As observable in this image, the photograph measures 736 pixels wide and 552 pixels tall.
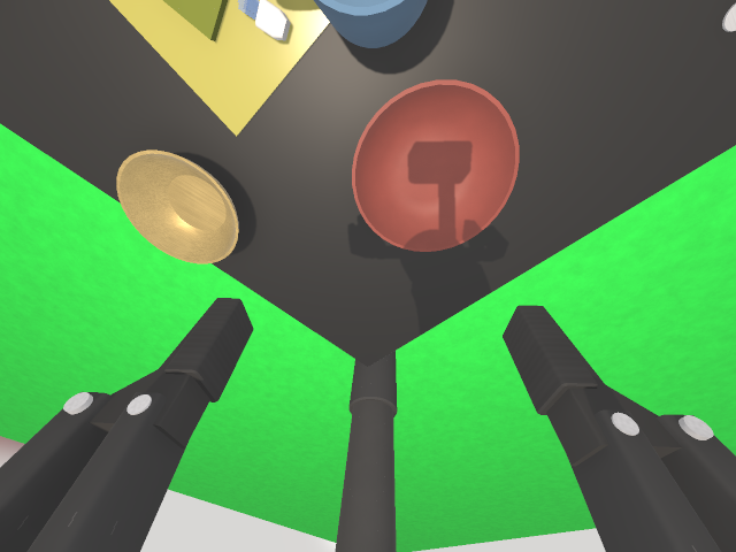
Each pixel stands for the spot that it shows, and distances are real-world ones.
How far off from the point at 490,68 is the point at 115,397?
29.8 centimetres

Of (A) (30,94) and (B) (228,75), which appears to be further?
(A) (30,94)

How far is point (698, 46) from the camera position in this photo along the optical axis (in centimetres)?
19.6

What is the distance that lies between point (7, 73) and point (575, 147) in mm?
527

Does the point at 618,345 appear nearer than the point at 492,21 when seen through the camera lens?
No

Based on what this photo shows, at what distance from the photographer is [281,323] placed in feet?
4.445

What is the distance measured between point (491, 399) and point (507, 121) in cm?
178.4

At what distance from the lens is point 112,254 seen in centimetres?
118.0

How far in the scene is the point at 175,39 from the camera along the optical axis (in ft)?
0.702

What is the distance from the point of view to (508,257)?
30.6 cm

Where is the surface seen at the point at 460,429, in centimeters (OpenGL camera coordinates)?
(65.5, -108.6, -182.6)

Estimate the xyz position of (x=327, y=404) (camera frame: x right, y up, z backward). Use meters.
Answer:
(-0.279, -0.876, -1.762)

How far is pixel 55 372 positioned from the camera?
1774 mm

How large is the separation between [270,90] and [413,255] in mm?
216

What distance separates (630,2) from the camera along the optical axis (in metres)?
0.186

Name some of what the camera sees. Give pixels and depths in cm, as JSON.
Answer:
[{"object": "bowl", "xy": [435, 166], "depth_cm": 25.2}, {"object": "plug", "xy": [267, 17], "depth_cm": 19.2}]

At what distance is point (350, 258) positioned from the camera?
0.322 meters
